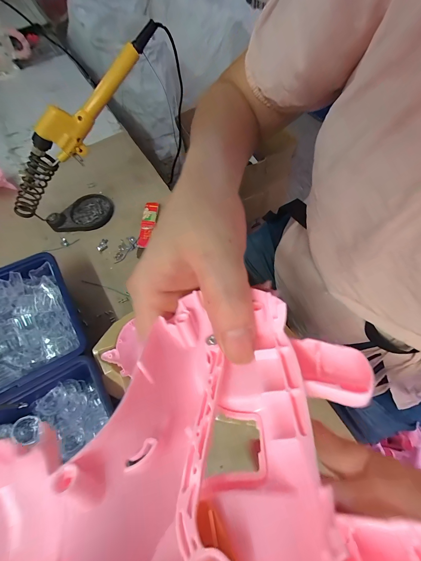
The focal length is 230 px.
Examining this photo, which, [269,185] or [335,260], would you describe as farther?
[269,185]

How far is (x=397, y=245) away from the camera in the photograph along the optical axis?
0.590ft

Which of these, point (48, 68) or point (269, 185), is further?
point (269, 185)

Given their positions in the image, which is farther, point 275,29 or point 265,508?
point 275,29

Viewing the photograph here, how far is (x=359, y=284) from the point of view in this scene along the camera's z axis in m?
0.216

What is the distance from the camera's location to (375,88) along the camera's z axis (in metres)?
0.165

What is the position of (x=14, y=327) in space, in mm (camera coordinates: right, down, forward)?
(-219, 53, 263)

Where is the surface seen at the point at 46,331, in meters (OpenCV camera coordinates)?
(-0.186, 0.057, 0.266)

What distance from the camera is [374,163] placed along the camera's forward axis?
0.570 ft

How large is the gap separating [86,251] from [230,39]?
873mm

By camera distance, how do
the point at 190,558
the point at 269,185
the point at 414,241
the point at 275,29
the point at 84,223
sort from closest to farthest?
the point at 190,558, the point at 414,241, the point at 275,29, the point at 84,223, the point at 269,185

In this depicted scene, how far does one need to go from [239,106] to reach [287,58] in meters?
0.062

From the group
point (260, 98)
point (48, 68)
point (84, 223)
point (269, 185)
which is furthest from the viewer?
point (269, 185)

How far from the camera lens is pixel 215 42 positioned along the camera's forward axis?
727mm

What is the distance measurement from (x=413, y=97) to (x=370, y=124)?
2.6 centimetres

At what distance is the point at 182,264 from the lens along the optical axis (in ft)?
0.364

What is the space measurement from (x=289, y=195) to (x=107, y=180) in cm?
66.0

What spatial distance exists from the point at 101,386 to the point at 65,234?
253mm

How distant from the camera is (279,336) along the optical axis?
0.103 m

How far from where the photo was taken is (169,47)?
23.52 inches

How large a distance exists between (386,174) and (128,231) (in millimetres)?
318

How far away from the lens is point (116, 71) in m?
0.257

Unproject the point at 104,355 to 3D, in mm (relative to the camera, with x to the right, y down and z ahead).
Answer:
(-106, 75, 235)
